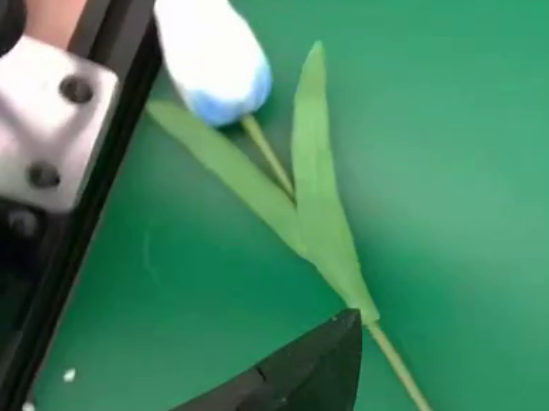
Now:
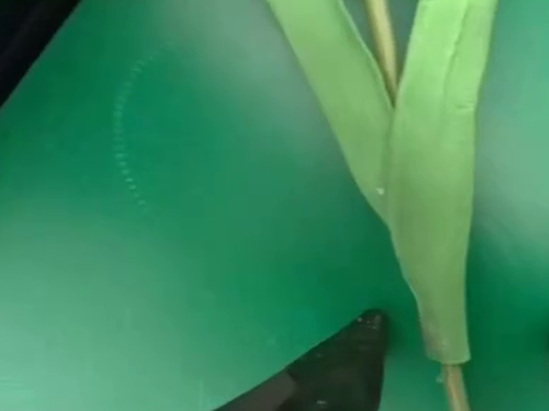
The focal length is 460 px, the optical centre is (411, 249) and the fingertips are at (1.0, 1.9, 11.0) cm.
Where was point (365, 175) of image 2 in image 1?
[294, 240]
